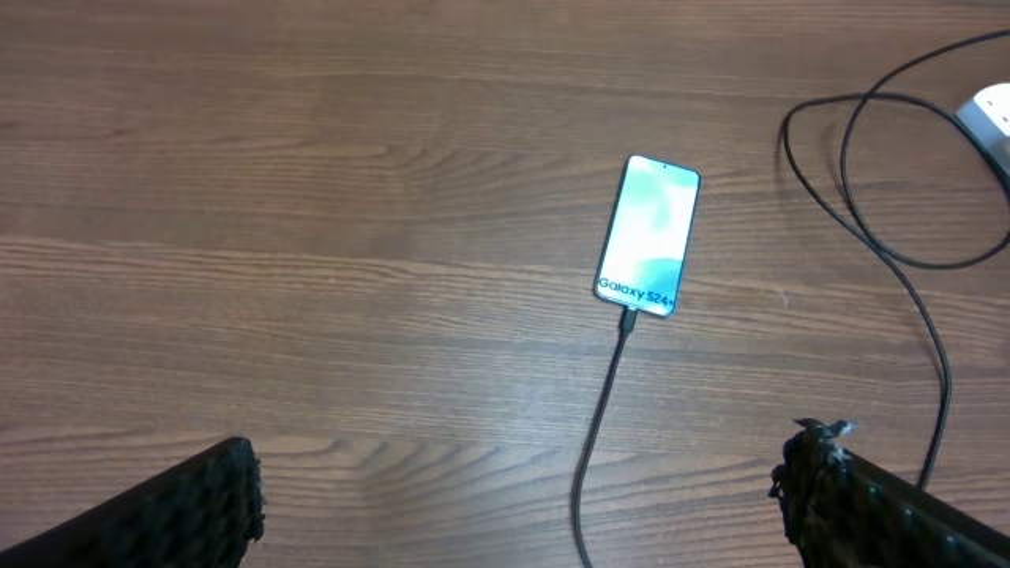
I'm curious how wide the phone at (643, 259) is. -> 7.5cm
